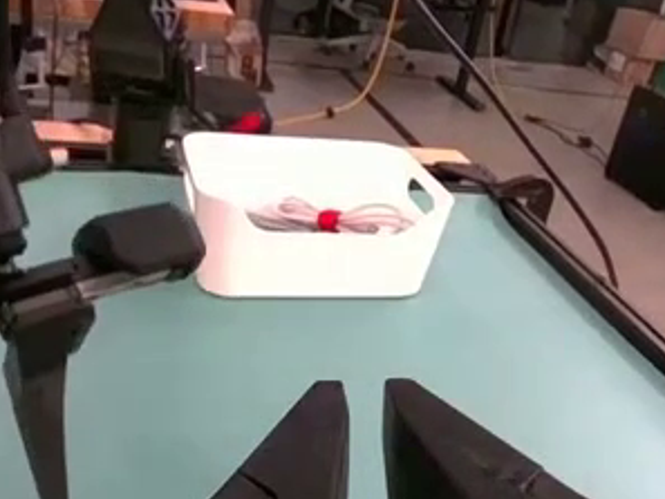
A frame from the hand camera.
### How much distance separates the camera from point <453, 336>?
0.529 m

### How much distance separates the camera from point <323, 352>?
0.483 m

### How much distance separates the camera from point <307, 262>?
0.526 m

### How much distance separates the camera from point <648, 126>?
3.575 m

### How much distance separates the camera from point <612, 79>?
5.705 m

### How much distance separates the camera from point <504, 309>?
0.581 m

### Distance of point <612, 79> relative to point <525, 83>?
0.908 m

